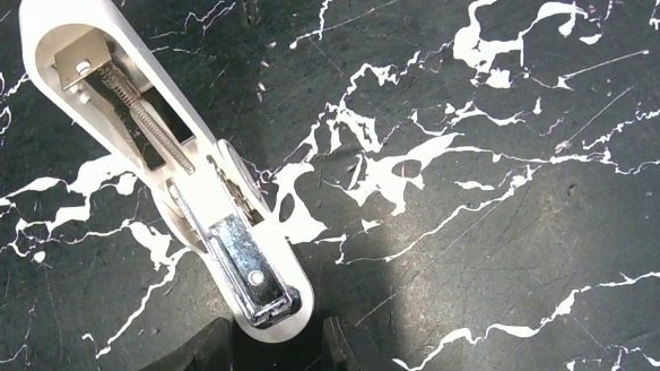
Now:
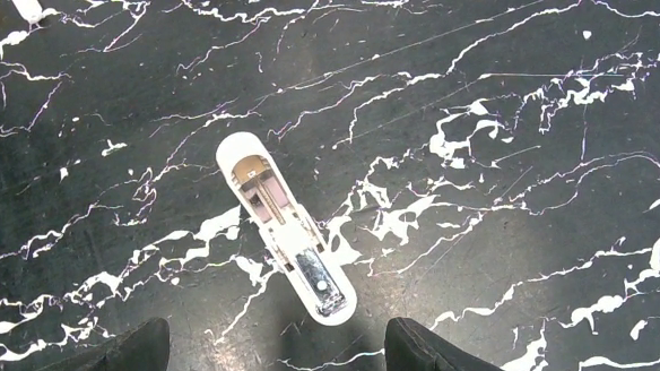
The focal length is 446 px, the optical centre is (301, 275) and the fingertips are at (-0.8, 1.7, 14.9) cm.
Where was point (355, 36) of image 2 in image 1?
out of view
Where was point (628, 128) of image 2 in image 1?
out of view
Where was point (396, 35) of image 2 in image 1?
out of view
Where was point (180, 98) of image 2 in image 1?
out of view
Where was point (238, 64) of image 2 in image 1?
out of view
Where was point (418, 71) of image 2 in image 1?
out of view
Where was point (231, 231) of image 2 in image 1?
[123, 181]
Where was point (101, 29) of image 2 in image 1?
out of view
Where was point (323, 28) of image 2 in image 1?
out of view
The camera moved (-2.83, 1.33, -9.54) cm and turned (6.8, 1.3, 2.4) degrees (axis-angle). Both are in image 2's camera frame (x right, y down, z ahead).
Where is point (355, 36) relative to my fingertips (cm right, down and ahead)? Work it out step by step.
In image 1: out of view, so can't triangulate
Depth by eye: about 26.1 cm
Right of the camera = (x - centre x) * depth / focal length = (355 - 301) * 26.1 / 446 = 3.2 cm
Down from the camera = (y - centre y) * depth / focal length = (36 - 275) * 26.1 / 446 = -14.0 cm
Offset = (right, down, depth) - fingertips = (3.2, -14.0, 26.1) - (-0.8, 1.7, 14.9) = (4.0, -15.7, 11.2) cm
Between the fingers? no
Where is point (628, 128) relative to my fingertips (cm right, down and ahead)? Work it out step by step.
In image 1: out of view, so can't triangulate
Depth by eye: about 24.2 cm
Right of the camera: about 18.0 cm
Down from the camera: about -8.1 cm
Offset = (right, down, depth) - fingertips = (18.0, -8.1, 24.2) - (-0.8, 1.7, 14.9) = (18.8, -9.8, 9.3) cm
Between the fingers? no
